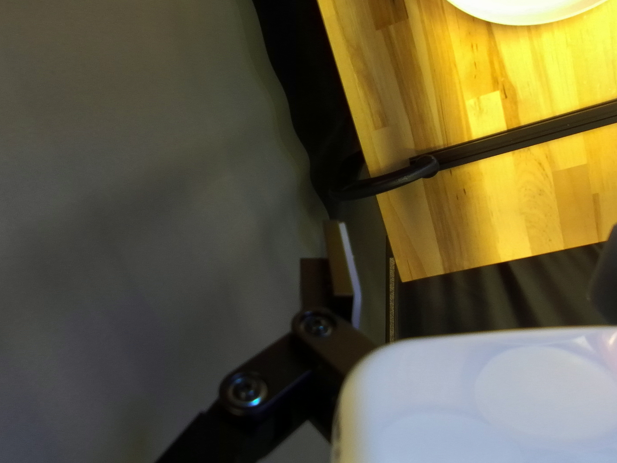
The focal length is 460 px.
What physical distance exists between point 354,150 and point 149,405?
0.370m

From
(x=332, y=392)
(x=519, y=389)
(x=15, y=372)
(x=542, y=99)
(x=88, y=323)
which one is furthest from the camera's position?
(x=542, y=99)

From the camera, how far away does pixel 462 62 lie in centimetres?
49.0

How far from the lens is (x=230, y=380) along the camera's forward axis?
96mm

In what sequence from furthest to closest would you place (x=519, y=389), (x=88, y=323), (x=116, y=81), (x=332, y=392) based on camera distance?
(x=116, y=81)
(x=88, y=323)
(x=332, y=392)
(x=519, y=389)

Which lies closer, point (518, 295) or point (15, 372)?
point (15, 372)

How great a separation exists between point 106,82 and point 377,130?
301 mm

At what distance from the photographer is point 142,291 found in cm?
31.3

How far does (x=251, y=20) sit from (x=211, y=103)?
0.150 metres

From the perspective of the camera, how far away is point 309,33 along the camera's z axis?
0.504 meters

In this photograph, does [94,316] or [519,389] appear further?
[94,316]

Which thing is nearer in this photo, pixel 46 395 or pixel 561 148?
pixel 46 395

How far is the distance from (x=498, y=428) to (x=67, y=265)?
0.868 ft

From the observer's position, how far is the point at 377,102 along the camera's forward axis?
51.8 cm

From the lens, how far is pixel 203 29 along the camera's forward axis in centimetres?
46.1

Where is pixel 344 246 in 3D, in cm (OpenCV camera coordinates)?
(1.0, 0.4, 12.7)

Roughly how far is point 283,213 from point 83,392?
11.78 inches

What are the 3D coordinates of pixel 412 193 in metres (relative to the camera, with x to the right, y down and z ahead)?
(0.123, -0.044, 0.552)

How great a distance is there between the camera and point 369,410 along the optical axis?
70mm

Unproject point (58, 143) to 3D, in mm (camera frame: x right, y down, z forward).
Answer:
(-157, -55, 281)

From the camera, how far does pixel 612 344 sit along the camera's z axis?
7.9cm

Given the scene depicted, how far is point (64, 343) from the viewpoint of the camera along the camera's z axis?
254mm

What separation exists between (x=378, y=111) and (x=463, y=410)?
485 millimetres
